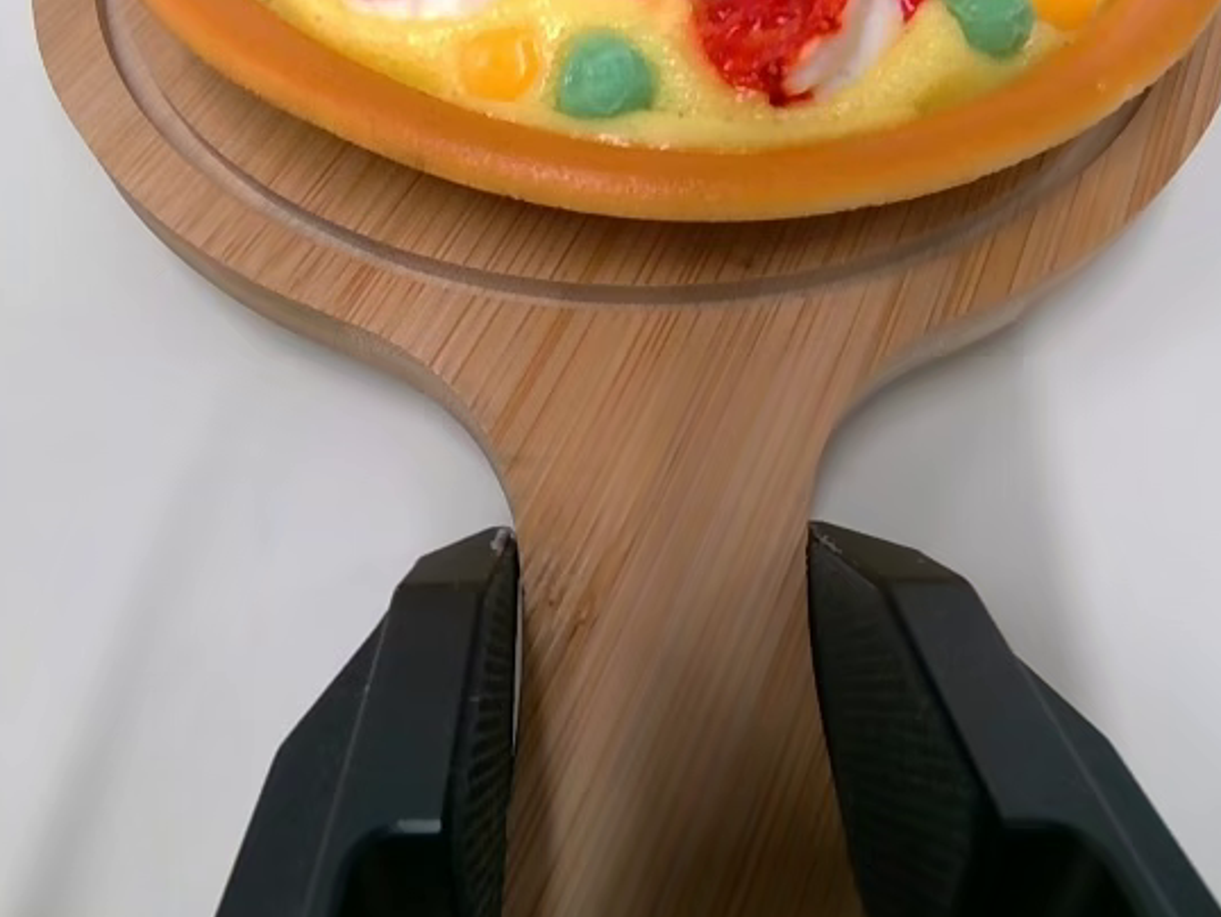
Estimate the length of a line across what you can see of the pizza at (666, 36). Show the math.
Actual size: about 9.5 cm
Endpoints: (307, 36), (1076, 36)
Apparent size = 1076 - 307 = 769 px
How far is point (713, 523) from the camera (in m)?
0.096
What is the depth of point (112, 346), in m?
0.129
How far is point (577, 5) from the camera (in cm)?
10.1
